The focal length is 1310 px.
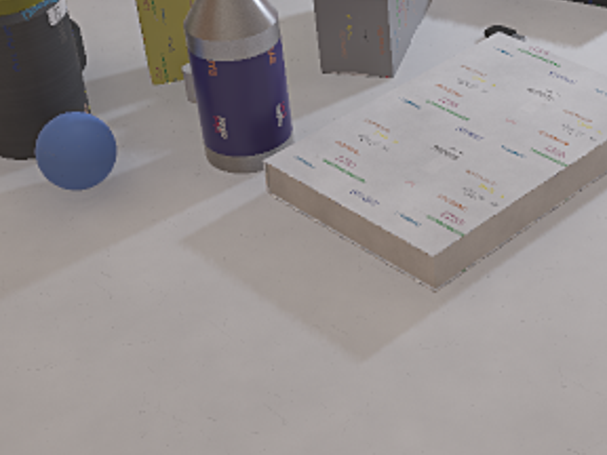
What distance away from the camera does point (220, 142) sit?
0.966m

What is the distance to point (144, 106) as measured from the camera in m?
1.071

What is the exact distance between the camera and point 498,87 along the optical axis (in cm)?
98.1

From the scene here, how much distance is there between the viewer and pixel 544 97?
0.961 metres

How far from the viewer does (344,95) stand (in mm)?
1052

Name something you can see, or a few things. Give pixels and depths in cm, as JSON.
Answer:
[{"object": "box", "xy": [374, 1], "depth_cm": 102.8}]

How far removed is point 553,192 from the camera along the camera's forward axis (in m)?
0.891

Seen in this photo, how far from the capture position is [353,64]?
107.0cm
